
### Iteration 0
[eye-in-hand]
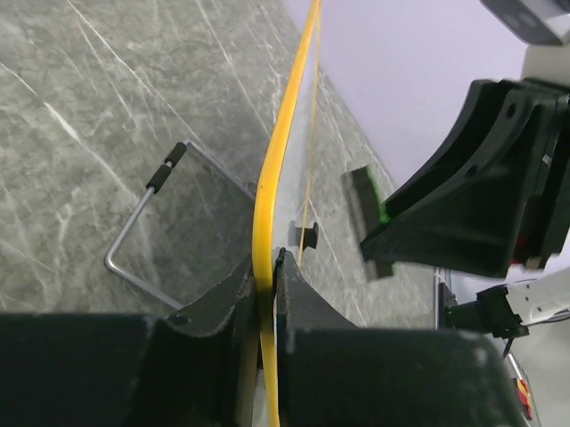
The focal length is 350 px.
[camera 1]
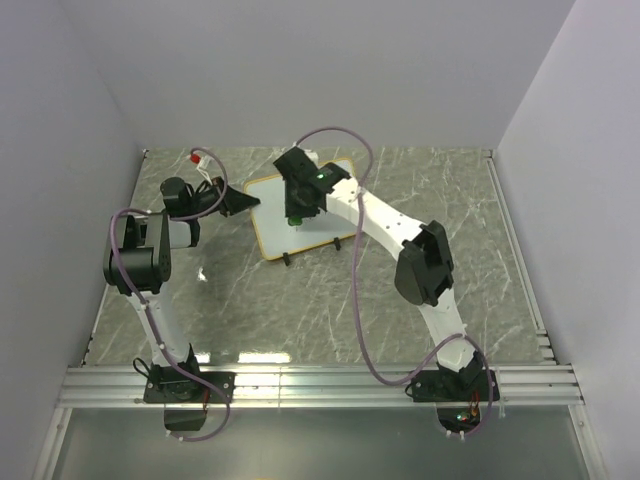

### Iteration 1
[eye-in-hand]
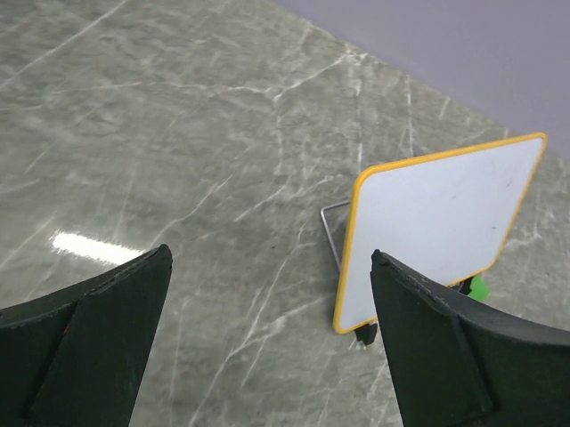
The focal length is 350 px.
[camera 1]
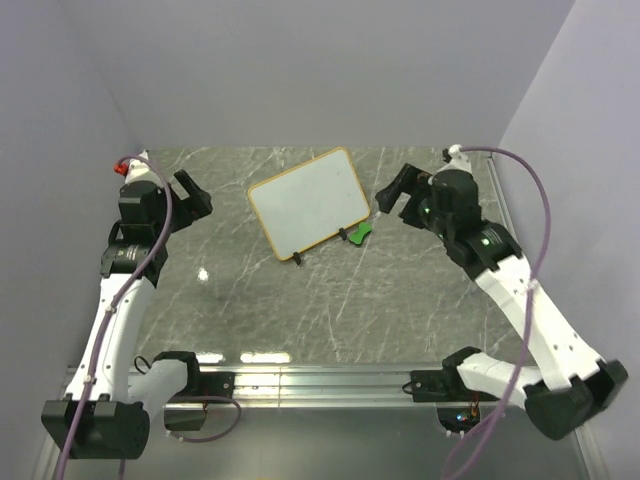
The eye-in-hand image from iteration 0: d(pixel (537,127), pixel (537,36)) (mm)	57
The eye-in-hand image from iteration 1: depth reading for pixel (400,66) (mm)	579
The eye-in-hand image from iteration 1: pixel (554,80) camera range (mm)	547
